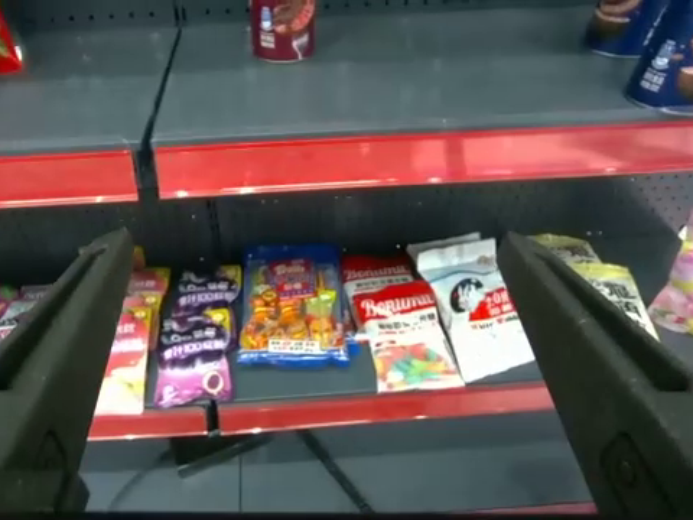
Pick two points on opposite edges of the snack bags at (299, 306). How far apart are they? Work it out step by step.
Real span ≈ 14.8 cm
Edge pixels: (244, 306), (341, 306)
Span in pixels = 341 − 244 = 97 px
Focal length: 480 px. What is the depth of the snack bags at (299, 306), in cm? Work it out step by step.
Distance from the camera = focal length × real span ÷ span in pixels = 480 × 14.8 ÷ 97 = 73.2 cm
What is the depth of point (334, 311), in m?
0.726
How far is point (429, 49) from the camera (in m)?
0.505
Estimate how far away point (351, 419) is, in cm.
66.6
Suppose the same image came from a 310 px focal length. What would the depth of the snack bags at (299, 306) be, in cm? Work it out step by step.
Distance from the camera = focal length × real span ÷ span in pixels = 310 × 14.8 ÷ 97 = 47.3 cm
